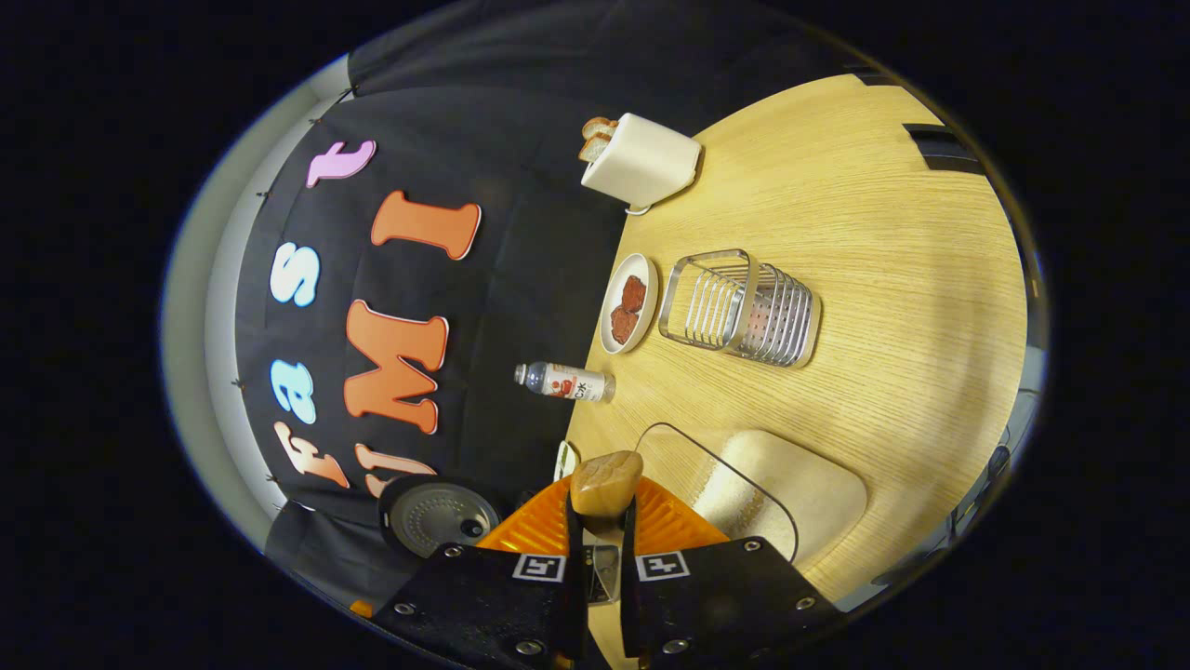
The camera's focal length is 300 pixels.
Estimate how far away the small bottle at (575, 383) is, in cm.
56.4
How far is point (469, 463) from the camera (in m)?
0.775
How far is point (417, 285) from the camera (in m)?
0.632
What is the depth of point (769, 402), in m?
0.227
